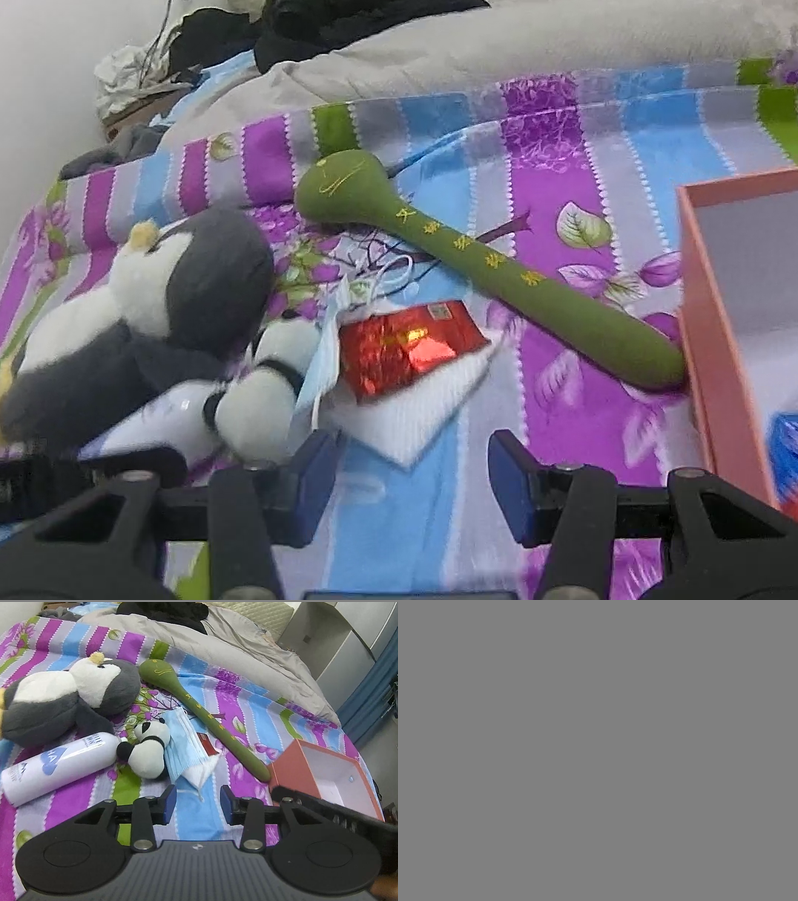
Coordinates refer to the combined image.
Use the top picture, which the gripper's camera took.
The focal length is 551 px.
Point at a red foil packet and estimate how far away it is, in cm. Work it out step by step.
Location: (409, 348)
Opposite edges: (391, 311), (422, 376)
Apparent size = √((422 − 391)² + (376 − 311)²) = 72 px
True size ≈ 5.1 cm
Depth = focal length × true size ÷ apparent size = 551 × 5.1 ÷ 72 = 39.0 cm
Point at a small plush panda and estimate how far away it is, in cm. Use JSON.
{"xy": [261, 400], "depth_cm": 33.7}
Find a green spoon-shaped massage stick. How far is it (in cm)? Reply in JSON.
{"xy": [476, 260], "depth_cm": 40.4}
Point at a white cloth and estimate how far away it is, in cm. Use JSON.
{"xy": [423, 415], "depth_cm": 33.8}
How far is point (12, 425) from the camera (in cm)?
35.9
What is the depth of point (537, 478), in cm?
9.8
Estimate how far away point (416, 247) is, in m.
0.47
